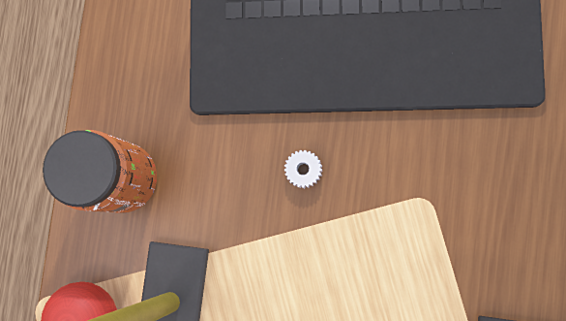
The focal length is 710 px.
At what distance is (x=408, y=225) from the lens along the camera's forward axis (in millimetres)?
669

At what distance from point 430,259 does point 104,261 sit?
1.029ft

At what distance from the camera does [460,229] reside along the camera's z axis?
0.66 m

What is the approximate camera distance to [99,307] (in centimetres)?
63.8

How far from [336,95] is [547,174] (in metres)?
0.21

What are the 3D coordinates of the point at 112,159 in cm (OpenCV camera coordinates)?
(-14.0, -0.1, 57.9)

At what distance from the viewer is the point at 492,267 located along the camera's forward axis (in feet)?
2.16

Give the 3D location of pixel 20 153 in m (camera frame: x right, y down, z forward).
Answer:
(-0.523, -0.013, 1.401)

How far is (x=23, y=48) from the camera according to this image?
1.42m

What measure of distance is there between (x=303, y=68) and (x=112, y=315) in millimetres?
303

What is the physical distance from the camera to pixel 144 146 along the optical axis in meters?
0.70

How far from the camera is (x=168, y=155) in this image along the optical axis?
69.8 cm

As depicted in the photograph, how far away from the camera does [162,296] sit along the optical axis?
63.3 centimetres
